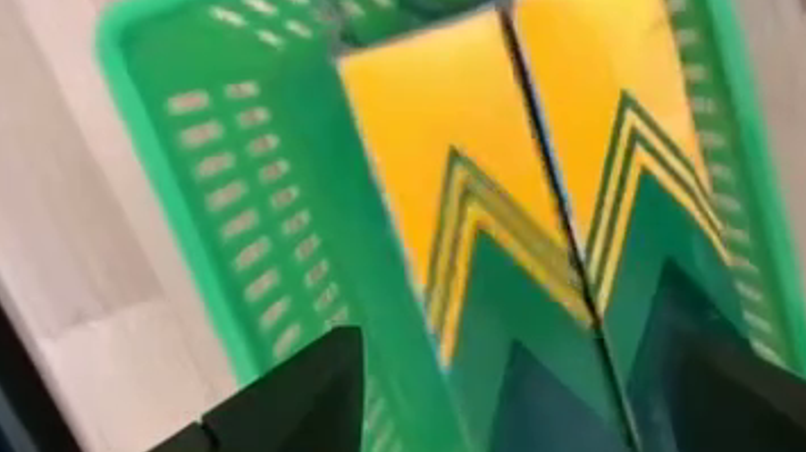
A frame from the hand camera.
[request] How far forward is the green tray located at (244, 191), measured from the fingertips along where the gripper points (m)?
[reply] Roughly 0.055m.
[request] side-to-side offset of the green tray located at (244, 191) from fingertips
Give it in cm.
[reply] 5.6cm to the left.
